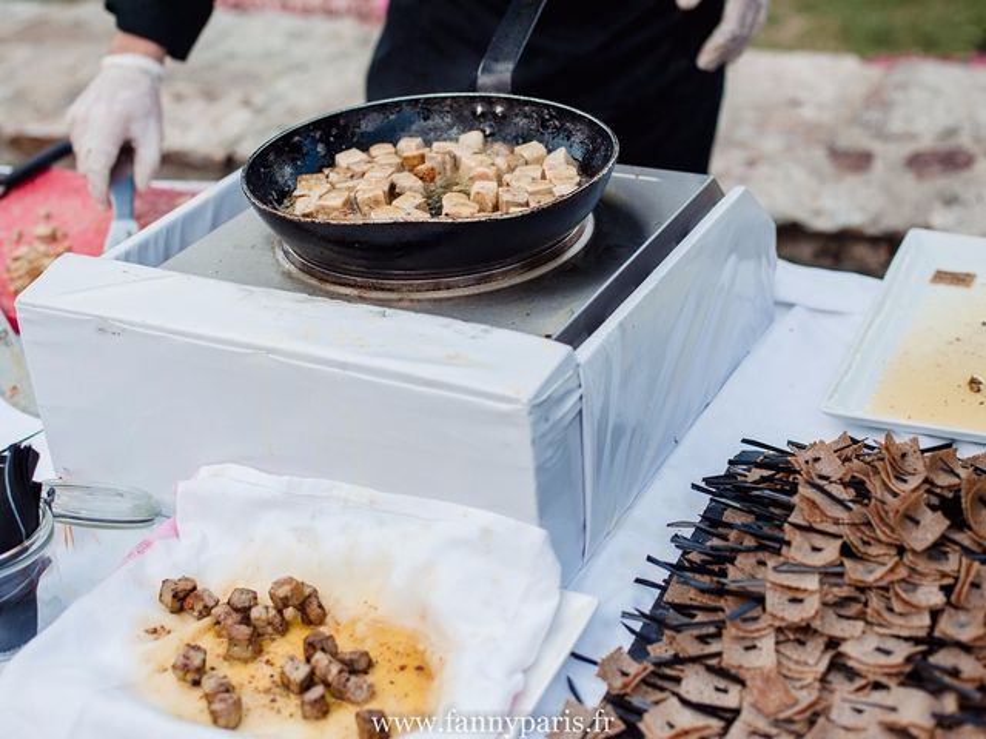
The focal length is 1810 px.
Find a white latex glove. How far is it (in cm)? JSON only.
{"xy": [117, 120], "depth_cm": 171.8}
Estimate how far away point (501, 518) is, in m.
1.25
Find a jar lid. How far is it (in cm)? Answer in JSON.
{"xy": [100, 505], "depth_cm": 132.8}
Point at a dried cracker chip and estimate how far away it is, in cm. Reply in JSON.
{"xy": [878, 650], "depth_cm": 115.1}
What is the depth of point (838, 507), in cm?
123.9
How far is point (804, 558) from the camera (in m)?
1.21
